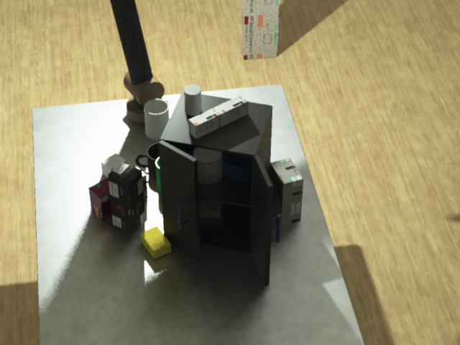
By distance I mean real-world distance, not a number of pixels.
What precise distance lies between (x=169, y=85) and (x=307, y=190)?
1.507 meters

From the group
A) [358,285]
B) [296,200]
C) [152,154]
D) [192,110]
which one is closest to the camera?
[192,110]

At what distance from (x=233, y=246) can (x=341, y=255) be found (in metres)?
0.901

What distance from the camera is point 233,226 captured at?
122.50 inches

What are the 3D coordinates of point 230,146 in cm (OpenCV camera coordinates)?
(0.1, -7.0, 280.0)

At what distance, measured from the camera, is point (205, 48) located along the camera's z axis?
188.56 inches

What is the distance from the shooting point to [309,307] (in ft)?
9.496

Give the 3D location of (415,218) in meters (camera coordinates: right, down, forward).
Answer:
(0.704, 0.176, 3.992)

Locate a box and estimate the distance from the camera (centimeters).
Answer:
(287, 190), 302.8 centimeters

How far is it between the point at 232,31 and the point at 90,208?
193.2 centimetres

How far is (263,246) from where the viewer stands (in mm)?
2865

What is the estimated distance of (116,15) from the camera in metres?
3.189

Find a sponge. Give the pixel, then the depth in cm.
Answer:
[155,243], 301.5 cm

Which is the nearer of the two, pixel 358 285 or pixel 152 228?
pixel 152 228

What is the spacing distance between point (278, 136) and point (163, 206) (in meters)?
0.608

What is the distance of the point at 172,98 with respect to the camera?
11.699 ft

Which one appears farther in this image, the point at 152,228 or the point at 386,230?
the point at 386,230

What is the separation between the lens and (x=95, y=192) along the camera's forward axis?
308.6cm

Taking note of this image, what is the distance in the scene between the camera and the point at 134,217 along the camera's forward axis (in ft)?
10.059
